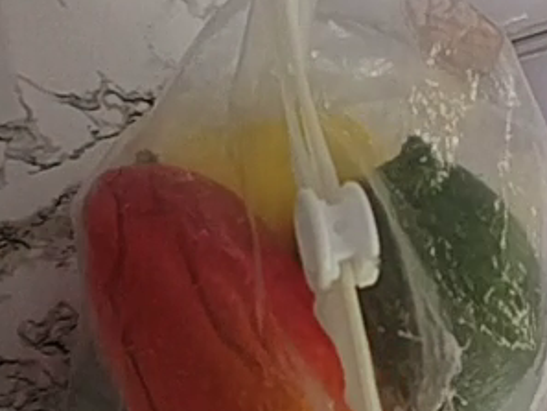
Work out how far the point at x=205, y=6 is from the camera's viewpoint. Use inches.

Approx. 12.6 inches

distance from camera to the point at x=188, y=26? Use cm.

Approx. 30.5 centimetres

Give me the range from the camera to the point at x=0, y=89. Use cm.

Approx. 21.0 centimetres

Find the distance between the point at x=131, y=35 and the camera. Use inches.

Approx. 10.7 inches

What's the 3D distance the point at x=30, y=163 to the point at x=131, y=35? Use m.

Approx. 0.085 metres

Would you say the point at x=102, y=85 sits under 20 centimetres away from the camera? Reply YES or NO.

NO

